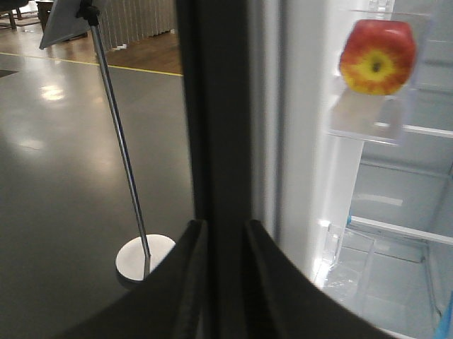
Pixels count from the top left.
| the apple seen at <378, 56> z distance from camera | 0.305 m |
| the apple seen at <378, 56> left-right relation to gripper | right |
